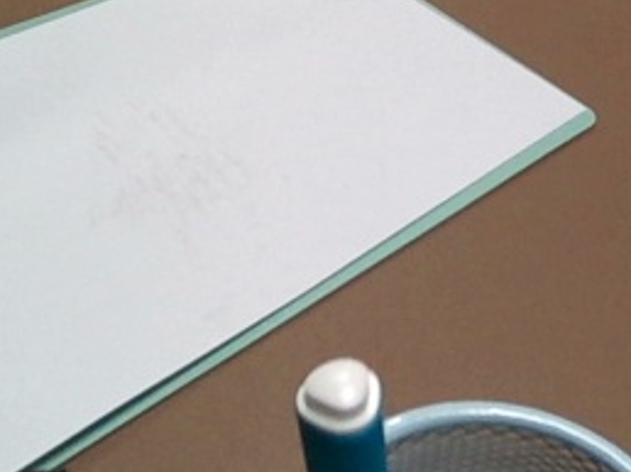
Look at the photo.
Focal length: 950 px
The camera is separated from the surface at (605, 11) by 50.1 centimetres.
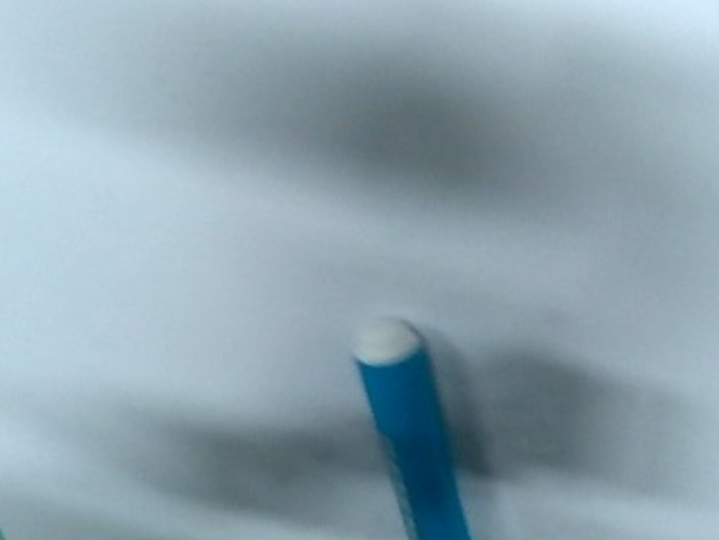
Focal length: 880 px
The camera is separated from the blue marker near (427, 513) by 21.9 centimetres.
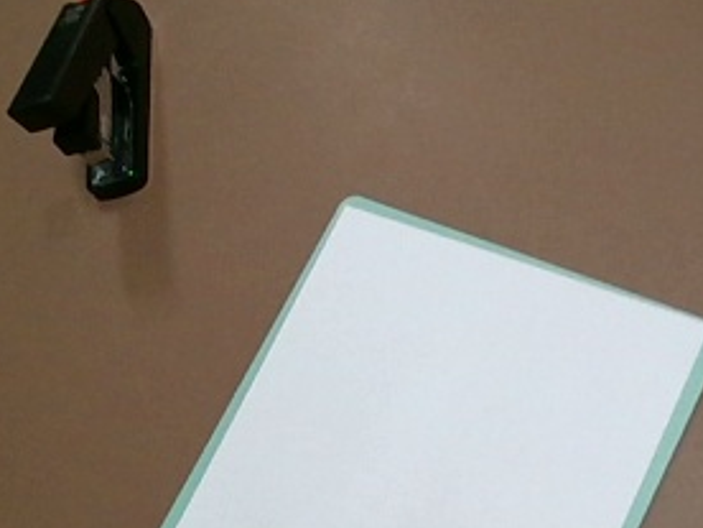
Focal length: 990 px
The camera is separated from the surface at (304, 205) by 57.0 centimetres.
